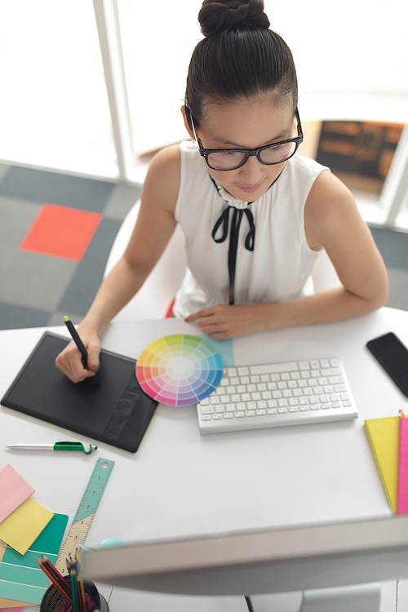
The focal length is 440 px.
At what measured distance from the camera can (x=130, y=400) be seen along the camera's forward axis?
0.94m

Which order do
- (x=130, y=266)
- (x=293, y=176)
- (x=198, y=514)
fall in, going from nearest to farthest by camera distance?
(x=198, y=514) → (x=293, y=176) → (x=130, y=266)

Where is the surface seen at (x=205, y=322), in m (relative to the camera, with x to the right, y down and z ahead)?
(0.00, 0.04, 1.04)

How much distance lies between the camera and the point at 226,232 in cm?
111

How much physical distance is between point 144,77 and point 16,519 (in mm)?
1992

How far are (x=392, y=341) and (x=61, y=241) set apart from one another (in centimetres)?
182

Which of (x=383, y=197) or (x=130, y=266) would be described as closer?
(x=130, y=266)

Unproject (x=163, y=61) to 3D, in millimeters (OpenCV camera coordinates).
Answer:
(-183, -1108, 2016)

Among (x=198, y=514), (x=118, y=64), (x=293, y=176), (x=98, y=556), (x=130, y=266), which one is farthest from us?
(x=118, y=64)

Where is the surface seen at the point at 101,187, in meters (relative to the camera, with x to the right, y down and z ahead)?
(-0.59, -0.69, 2.56)

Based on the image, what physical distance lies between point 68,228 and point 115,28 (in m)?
0.98

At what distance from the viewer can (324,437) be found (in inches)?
34.8

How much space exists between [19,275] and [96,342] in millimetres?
1412

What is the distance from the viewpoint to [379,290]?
1.05 metres

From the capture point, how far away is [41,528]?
79 centimetres

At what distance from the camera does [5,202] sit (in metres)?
2.49

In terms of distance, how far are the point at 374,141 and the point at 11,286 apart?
2.31 meters

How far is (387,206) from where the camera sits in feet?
7.56

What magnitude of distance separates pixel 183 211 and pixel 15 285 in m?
1.38

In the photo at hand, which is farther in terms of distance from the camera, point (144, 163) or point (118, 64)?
point (144, 163)

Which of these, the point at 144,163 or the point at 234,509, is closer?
the point at 234,509

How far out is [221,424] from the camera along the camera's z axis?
0.88 m

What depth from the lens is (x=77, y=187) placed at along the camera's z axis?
2.57 metres
